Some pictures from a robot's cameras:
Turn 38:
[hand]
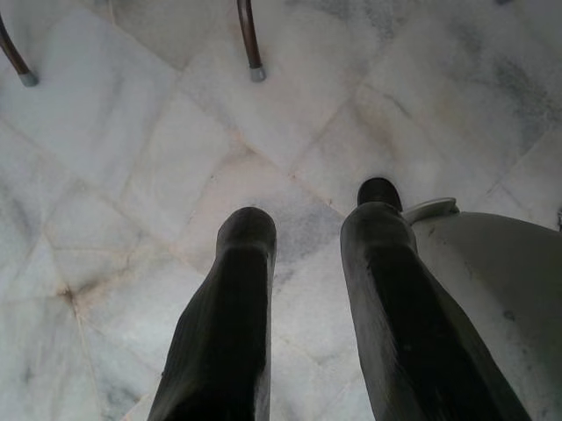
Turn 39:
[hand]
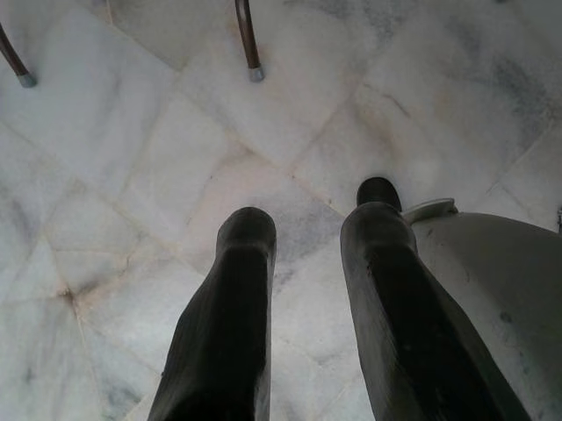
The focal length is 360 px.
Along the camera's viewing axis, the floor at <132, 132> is 627 mm out.
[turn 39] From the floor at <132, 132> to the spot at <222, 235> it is 608 mm.
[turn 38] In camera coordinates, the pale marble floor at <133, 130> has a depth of 627 mm.
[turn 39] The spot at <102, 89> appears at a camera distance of 628 mm.
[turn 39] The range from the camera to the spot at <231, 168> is 607 mm.
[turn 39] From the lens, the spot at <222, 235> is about 90 mm away.
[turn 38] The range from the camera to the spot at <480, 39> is 543 mm.
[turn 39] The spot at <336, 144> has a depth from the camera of 580 mm.
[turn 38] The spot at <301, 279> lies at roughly 611 mm from the camera.
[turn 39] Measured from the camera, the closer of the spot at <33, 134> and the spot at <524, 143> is the spot at <524, 143>.
